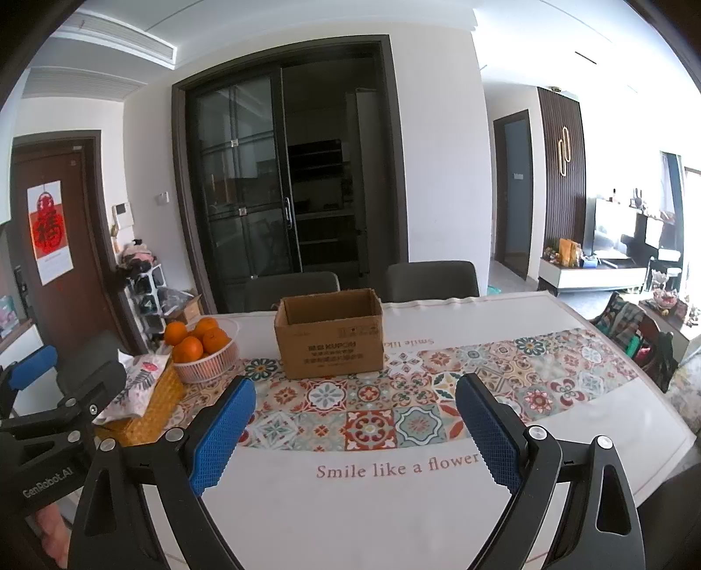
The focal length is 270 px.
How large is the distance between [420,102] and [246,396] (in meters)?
1.810

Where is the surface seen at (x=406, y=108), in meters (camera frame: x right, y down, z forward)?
(0.320, -1.183, 1.328)

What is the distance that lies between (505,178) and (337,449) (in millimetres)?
4077

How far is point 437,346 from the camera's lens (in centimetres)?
69.1

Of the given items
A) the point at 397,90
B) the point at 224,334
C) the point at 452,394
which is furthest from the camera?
the point at 397,90

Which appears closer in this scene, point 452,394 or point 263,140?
point 452,394

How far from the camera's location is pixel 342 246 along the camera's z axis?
360.7 centimetres

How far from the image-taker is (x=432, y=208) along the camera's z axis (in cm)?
159.4

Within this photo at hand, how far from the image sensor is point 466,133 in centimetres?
137.2

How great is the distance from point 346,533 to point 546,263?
9.781 feet

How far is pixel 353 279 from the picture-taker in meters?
3.167

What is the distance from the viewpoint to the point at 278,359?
697mm

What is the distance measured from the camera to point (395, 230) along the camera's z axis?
5.756 feet

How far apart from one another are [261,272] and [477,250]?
1.555 metres

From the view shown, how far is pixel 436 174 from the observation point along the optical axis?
59.16 inches

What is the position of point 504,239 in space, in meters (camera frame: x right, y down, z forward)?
(2.202, -0.915, 3.462)

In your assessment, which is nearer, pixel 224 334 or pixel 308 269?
pixel 224 334

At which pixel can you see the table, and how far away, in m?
[351, 518], 0.306 m
